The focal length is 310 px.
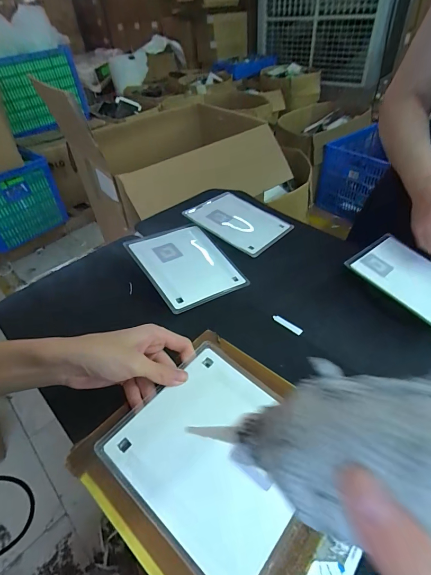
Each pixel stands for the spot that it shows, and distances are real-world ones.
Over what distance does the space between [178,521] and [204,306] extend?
0.275m

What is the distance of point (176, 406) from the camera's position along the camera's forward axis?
31.4 cm

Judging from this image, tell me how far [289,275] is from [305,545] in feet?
1.209

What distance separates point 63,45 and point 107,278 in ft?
6.287

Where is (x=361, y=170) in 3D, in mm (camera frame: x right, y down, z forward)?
(776, -619, 1646)

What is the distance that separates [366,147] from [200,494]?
6.871 ft

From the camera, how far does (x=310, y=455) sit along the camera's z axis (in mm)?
139

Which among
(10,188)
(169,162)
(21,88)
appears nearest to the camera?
(169,162)

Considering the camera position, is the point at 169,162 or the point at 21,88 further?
the point at 21,88

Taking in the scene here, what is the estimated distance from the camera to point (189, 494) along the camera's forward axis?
26.5cm

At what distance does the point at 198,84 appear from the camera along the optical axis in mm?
2318

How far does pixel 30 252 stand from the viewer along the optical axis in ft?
5.775

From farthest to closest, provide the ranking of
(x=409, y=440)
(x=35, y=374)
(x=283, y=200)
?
(x=283, y=200) > (x=35, y=374) > (x=409, y=440)

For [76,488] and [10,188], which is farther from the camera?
[10,188]

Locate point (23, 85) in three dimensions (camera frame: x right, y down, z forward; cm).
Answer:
(-106.4, -111.7, 171.6)

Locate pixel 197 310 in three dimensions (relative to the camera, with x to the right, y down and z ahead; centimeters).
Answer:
(-2.7, 3.5, 46.7)

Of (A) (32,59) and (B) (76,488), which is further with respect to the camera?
(A) (32,59)

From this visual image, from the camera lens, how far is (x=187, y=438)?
0.294 metres

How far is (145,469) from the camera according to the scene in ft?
0.907

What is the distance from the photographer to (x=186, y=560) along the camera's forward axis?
23.4 cm

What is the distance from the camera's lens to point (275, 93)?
2.387 meters

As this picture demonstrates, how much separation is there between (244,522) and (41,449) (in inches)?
41.99

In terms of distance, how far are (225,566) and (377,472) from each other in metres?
0.182
